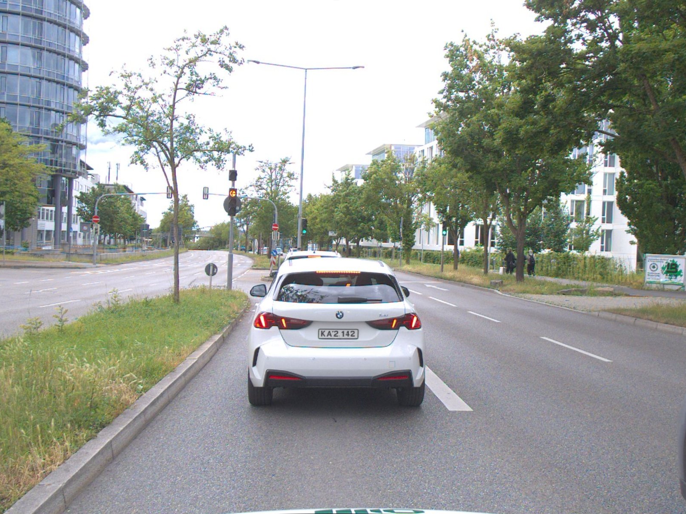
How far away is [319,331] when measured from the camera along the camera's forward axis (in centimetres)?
647

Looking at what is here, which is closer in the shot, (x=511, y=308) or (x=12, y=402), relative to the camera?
(x=12, y=402)

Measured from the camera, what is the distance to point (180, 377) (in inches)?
303

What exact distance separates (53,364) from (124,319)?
637cm

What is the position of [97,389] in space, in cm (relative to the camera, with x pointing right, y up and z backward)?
(-216, -111, -607)

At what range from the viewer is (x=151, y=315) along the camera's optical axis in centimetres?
1356

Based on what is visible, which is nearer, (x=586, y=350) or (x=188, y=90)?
(x=586, y=350)

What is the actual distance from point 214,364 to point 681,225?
3103cm

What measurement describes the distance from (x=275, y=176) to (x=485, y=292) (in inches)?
2045

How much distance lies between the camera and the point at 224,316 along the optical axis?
540 inches

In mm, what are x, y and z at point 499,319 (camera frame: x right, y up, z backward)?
(3808, -1458, -16952)

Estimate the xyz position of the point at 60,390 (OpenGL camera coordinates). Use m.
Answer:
(-2.55, -1.15, -6.22)

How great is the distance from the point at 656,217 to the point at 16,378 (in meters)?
31.4

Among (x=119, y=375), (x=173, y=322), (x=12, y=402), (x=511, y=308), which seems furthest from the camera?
(x=511, y=308)

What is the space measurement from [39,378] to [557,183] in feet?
95.8

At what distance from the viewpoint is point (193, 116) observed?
15.5 meters

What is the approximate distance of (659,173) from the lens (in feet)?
117

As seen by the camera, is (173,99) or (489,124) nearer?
(173,99)

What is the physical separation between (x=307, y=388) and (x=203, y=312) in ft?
27.3

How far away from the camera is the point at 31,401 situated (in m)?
5.53

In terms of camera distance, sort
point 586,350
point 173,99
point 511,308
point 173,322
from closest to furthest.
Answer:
point 586,350 → point 173,322 → point 173,99 → point 511,308

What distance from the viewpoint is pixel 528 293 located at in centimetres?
2696

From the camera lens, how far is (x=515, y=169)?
31569mm
